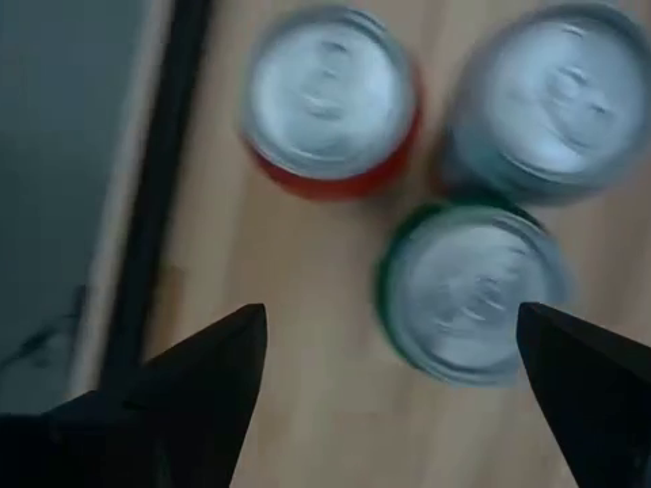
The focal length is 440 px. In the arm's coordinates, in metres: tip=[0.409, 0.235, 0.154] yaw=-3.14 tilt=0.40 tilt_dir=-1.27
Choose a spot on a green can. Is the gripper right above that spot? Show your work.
Green can: at (474, 293)
Going straight down, the gripper lands at: (391, 314)
Error right in the picture ≈ 0.024 m
Error up in the picture ≈ 0.006 m
Picture right, in the arm's axes = (cos(yaw), sin(yaw)) = (cos(-3.14), sin(-3.14)) = (-1.000, -0.002)
Picture up, in the arm's axes = (-sin(yaw), cos(yaw)) = (0.002, -1.000)
Move = error right · picture right + error up · picture up = 0.024 · (-1.000, -0.002) + 0.006 · (0.002, -1.000) = (-0.024, -0.006) m
Goal = tip + move = (0.409, 0.235) + (-0.024, -0.006) = (0.385, 0.229) m
Distance to move = √((-0.024)² + (-0.006)²) = 0.025 m
Lined up (within 0.02 m)? 0.025 ≥ 0.02, so no
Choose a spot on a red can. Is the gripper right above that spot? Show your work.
Red can: at (332, 94)
Going straight down, the gripper lands at: (391, 314)
Error right in the picture ≈ -0.017 m
Error up in the picture ≈ 0.065 m
Picture right, in the arm's axes = (cos(yaw), sin(yaw)) = (cos(-3.14), sin(-3.14)) = (-1.000, -0.002)
Picture up, in the arm's axes = (-sin(yaw), cos(yaw)) = (0.002, -1.000)
Move = error right · picture right + error up · picture up = -0.017 · (-1.000, -0.002) + 0.065 · (0.002, -1.000) = (0.017, -0.065) m
Goal = tip + move = (0.409, 0.235) + (0.017, -0.065) = (0.426, 0.170) m
Distance to move = √(0.017² + (-0.065)²) = 0.067 m
Lined up (within 0.02 m)? 0.067 ≥ 0.02, so no
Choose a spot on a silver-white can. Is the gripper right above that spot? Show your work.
Silver-white can: at (562, 94)
Going straight down, the gripper lands at: (391, 314)
Error right in the picture ≈ 0.050 m
Error up in the picture ≈ 0.064 m
Picture right, in the arm's axes = (cos(yaw), sin(yaw)) = (cos(-3.14), sin(-3.14)) = (-1.000, -0.002)
Picture up, in the arm's axes = (-sin(yaw), cos(yaw)) = (0.002, -1.000)
Move = error right · picture right + error up · picture up = 0.050 · (-1.000, -0.002) + 0.064 · (0.002, -1.000) = (-0.050, -0.064) m
Goal = tip + move = (0.409, 0.235) + (-0.050, -0.064) = (0.359, 0.171) m
Distance to move = √((-0.050)² + (-0.064)²) = 0.081 m
Lined up (within 0.02 m)? 0.081 ≥ 0.02, so no
